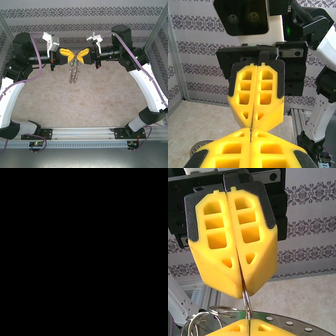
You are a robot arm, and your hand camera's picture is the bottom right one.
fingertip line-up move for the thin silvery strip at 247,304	Left 0.002m, up 0.010m
